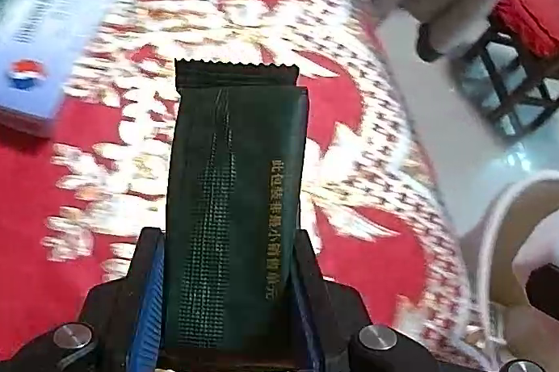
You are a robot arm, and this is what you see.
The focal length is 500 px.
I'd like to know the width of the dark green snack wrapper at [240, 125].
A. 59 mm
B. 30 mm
B

